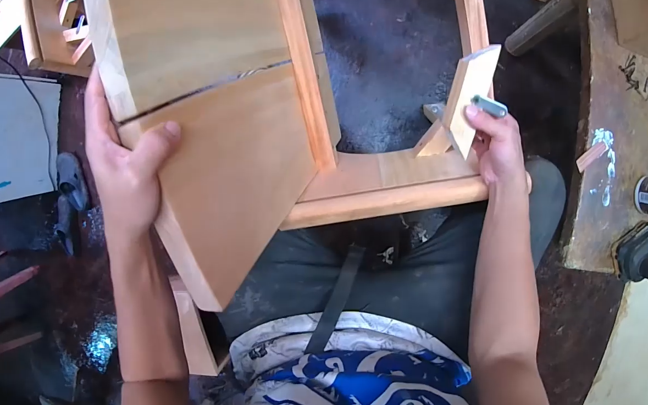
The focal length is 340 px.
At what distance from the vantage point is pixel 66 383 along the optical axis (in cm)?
146.7

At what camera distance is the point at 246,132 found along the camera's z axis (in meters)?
0.382

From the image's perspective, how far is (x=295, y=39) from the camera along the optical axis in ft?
1.615

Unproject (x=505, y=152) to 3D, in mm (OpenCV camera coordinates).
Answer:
(219, -64, 366)

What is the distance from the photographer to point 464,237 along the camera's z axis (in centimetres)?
47.3

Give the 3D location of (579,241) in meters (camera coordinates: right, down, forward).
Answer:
(0.431, 0.060, 0.449)

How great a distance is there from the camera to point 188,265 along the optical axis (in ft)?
0.935

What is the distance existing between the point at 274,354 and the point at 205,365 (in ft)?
2.224

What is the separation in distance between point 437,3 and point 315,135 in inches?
28.86

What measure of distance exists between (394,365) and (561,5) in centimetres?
79.5

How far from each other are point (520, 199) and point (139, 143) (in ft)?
1.346

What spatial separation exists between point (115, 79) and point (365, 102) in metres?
0.843

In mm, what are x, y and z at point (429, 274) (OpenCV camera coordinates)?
(150, 103, 459)

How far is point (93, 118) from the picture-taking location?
212 millimetres

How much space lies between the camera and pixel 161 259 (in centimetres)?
29.7

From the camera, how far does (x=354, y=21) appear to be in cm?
94.9

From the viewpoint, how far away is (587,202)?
442 mm

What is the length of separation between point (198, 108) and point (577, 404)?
1.838 m
